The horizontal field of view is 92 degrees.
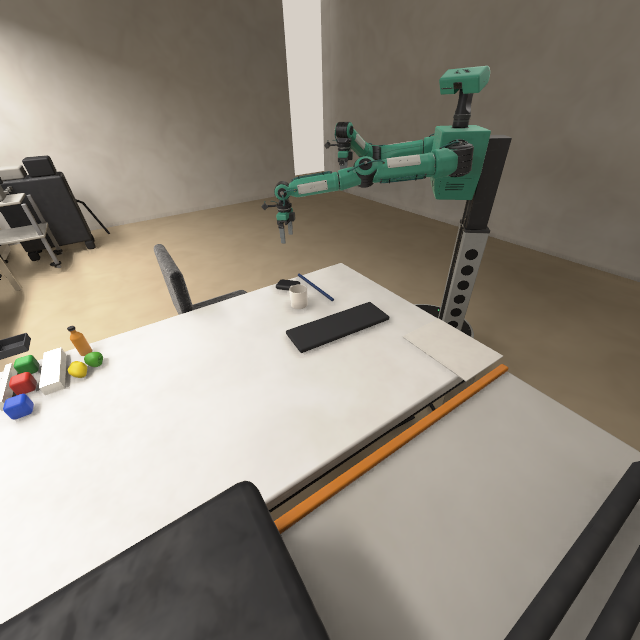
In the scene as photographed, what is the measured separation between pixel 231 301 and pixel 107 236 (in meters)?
4.293

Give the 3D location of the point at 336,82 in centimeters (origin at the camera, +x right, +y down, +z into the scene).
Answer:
(29.7, -427.6, 552.2)

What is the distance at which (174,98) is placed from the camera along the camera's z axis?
4654mm

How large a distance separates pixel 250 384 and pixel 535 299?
288.3 centimetres

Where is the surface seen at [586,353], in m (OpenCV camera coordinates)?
(1.944, 0.244, 2.237)

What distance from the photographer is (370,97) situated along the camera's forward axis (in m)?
5.007

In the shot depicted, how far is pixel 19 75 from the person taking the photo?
12.297ft

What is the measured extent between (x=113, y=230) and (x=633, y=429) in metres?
6.236

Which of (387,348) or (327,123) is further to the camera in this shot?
(327,123)

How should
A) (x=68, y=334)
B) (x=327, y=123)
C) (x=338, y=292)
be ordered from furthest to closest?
(x=327, y=123)
(x=68, y=334)
(x=338, y=292)

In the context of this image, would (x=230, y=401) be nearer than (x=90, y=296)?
Yes

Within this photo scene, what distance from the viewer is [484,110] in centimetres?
367.2

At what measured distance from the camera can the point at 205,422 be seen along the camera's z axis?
95.2 centimetres

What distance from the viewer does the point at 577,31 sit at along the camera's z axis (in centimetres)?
280.9

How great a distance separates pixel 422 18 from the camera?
3.907 m

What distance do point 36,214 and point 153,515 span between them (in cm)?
459.6

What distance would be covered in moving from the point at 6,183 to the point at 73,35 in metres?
2.098

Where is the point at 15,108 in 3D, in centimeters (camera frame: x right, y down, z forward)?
(-382.5, -265.7, 385.3)

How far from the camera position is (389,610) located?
0.413m

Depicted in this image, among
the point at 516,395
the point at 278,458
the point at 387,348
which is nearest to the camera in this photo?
the point at 516,395

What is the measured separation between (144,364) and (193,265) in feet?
9.085

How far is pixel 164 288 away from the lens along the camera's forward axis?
10.621 feet

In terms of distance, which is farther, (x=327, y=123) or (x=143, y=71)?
(x=327, y=123)
